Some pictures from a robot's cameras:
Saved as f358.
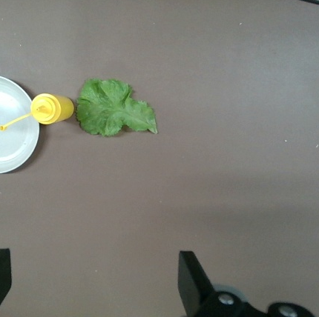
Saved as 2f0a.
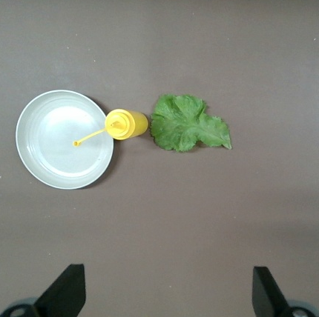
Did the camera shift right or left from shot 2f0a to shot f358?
Right
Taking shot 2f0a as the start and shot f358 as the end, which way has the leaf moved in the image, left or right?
Left
